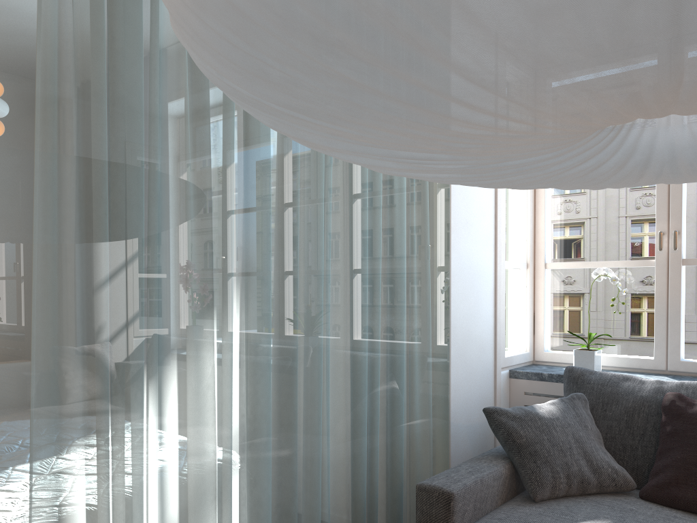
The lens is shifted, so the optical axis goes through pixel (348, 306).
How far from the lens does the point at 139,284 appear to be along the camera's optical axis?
4.96 ft

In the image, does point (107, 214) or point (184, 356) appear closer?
point (107, 214)

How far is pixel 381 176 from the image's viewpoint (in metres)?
2.30

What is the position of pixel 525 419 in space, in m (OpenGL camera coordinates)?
(0.72, -0.46, -2.43)

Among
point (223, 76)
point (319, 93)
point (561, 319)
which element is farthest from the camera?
point (561, 319)

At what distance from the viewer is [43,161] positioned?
1.32 metres

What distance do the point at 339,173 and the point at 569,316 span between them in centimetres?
6202

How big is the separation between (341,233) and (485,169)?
1.11 m

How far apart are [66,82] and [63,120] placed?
0.09 m

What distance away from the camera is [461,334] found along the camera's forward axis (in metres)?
2.80

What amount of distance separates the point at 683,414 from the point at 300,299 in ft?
5.07

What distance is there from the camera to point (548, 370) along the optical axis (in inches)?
126

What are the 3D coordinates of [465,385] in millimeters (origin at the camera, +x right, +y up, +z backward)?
(550, -372, -2837)

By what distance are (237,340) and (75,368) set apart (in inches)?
18.9

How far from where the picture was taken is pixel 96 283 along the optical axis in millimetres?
1422

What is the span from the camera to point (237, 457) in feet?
5.80

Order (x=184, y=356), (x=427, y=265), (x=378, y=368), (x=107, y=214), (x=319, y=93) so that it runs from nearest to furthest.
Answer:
(x=319, y=93) → (x=107, y=214) → (x=184, y=356) → (x=378, y=368) → (x=427, y=265)

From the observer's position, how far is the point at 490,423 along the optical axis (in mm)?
2483

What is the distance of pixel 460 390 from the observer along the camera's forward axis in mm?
2802

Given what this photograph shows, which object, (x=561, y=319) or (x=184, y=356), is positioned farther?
(x=561, y=319)

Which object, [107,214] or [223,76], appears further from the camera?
[107,214]

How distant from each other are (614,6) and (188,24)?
1.62ft

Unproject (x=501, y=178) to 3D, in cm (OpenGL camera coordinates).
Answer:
(28, 24, -111)
